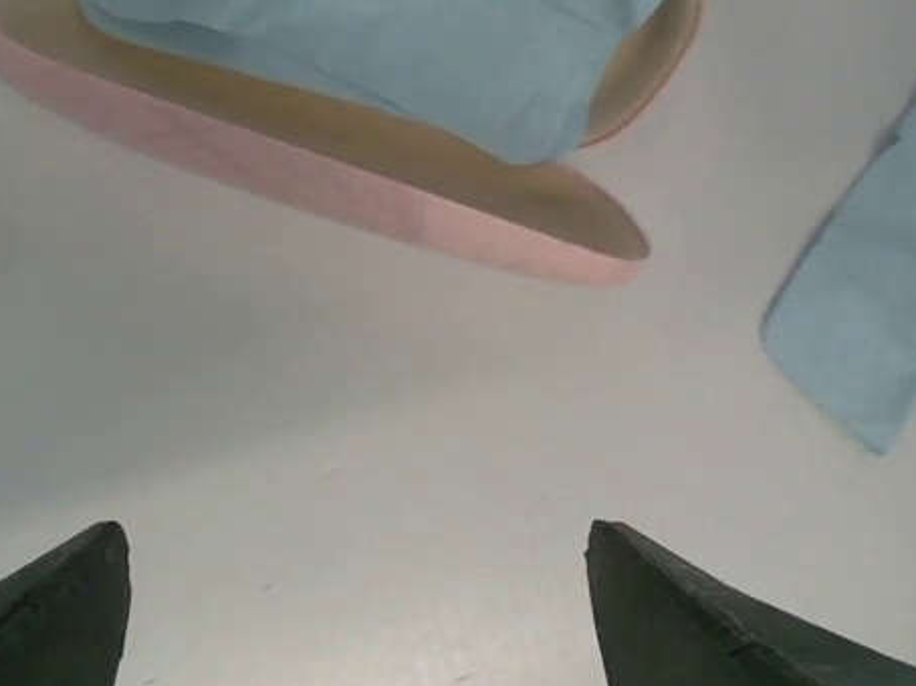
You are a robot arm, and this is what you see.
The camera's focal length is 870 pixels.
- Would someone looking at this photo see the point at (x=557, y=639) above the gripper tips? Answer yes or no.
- no
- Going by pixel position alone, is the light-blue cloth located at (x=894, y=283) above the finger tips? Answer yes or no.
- yes
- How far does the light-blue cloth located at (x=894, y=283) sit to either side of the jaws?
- right: 18.0 centimeters
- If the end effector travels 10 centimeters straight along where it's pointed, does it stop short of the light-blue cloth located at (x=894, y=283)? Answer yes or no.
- yes
